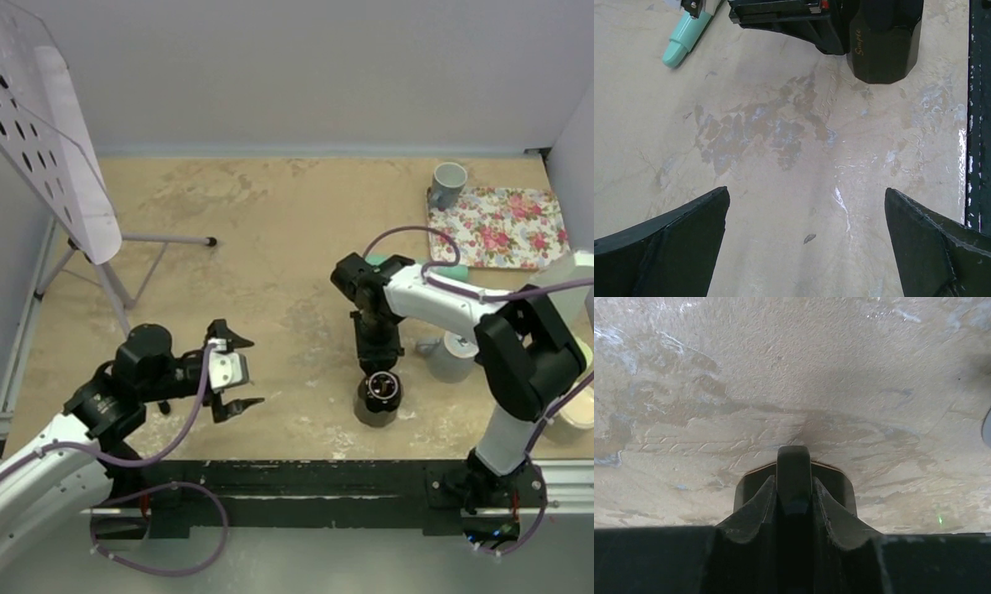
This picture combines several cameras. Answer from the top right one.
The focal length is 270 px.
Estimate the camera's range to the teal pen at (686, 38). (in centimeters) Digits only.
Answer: 41.1
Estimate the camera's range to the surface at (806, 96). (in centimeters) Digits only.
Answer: 33.2
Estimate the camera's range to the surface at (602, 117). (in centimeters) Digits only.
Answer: 43.1
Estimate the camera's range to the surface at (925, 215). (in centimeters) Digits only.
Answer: 9.5
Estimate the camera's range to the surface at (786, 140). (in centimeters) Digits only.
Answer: 31.6
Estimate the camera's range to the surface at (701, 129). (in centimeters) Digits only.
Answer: 36.3
